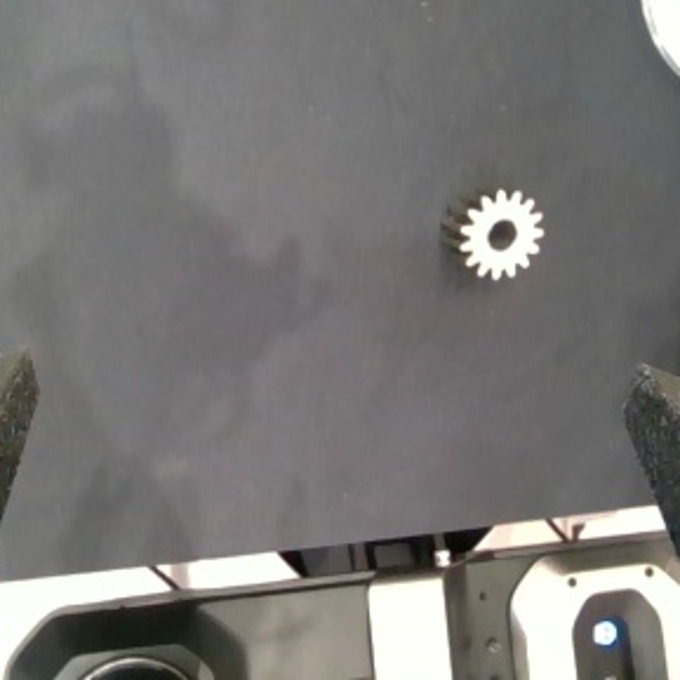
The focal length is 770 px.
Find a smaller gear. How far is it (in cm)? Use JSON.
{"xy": [490, 229], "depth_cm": 37.0}
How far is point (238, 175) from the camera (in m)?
0.35
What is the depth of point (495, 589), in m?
0.53
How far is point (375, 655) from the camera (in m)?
0.49
